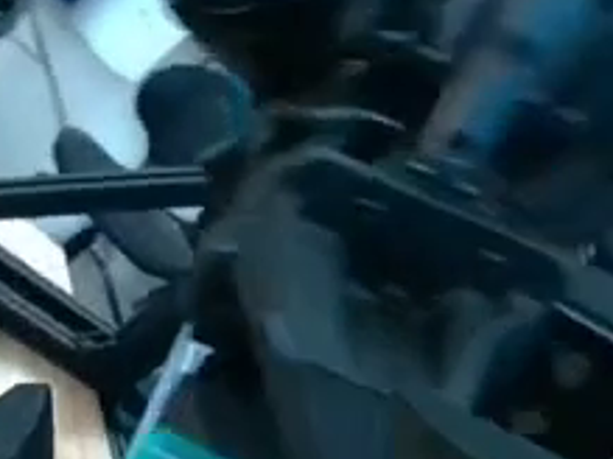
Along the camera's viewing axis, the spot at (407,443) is 10.2 centimeters out.
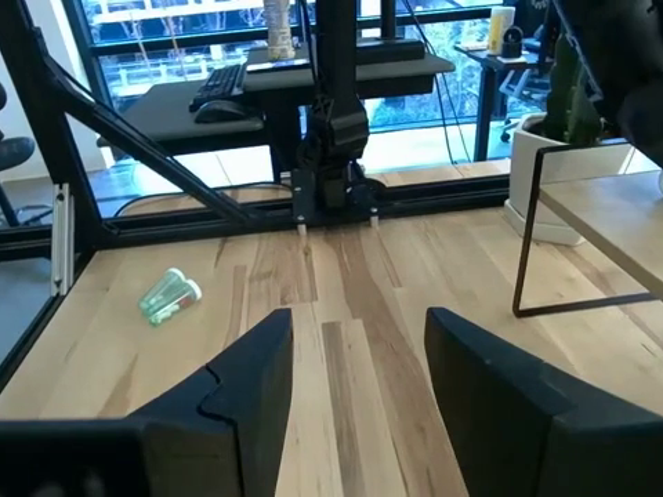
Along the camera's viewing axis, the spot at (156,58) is 344.0 centimeters out.
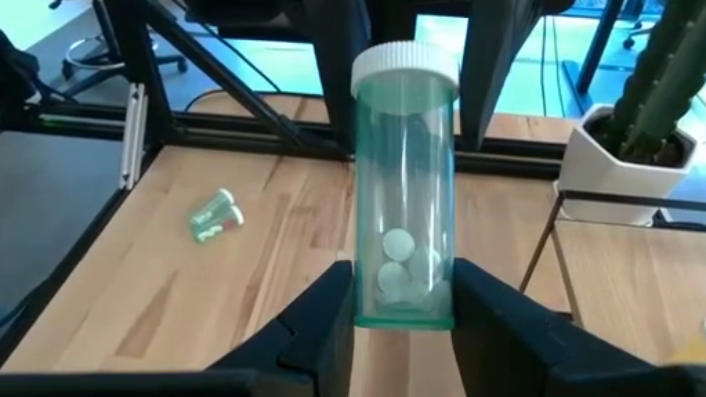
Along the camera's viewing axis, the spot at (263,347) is 6.4 centimeters out.
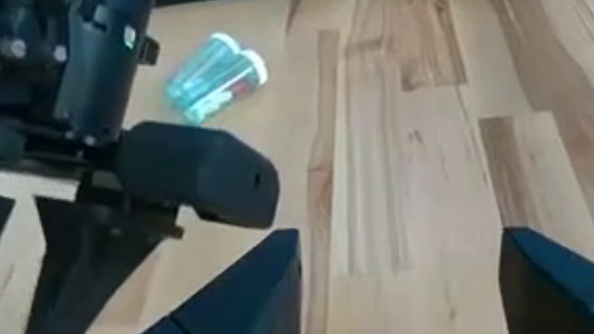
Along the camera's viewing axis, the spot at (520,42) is 45.6 centimeters out.
